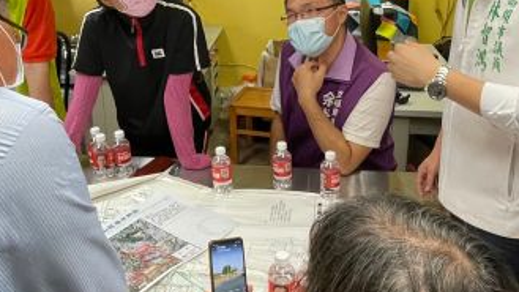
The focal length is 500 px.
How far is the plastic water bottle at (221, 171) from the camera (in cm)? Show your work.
Edge pixels: (222, 145), (222, 192)
Real span ≈ 14.9 cm
Span in pixels = 192 − 145 = 47 px
Depth = focal length × real span ÷ span in pixels = 500 × 14.9 ÷ 47 = 158.5 cm
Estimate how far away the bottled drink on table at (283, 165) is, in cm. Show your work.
Edge pixels: (280, 140), (283, 190)
Real span ≈ 15.7 cm
Span in pixels = √((283 − 280)² + (190 − 140)²) = 50 px
Depth = focal length × real span ÷ span in pixels = 500 × 15.7 ÷ 50 = 157.0 cm
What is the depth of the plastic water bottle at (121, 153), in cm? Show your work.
Edge pixels: (117, 128), (125, 177)
Real span ≈ 16.9 cm
Span in pixels = √((125 − 117)² + (177 − 128)²) = 50 px
Depth = focal length × real span ÷ span in pixels = 500 × 16.9 ÷ 50 = 169.0 cm
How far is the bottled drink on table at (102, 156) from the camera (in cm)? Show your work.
Edge pixels: (97, 126), (107, 178)
Real span ≈ 18.0 cm
Span in pixels = √((107 − 97)² + (178 − 126)²) = 53 px
Depth = focal length × real span ÷ span in pixels = 500 × 18.0 ÷ 53 = 169.8 cm
